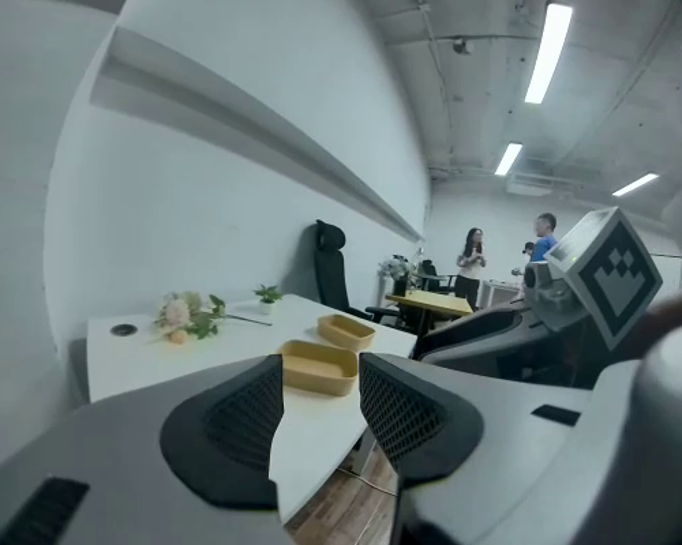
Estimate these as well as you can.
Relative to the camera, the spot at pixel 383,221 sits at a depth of 2.35 meters.
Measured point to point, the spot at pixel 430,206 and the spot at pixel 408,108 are 3.06 meters apart.
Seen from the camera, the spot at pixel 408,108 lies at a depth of 2.17 meters.
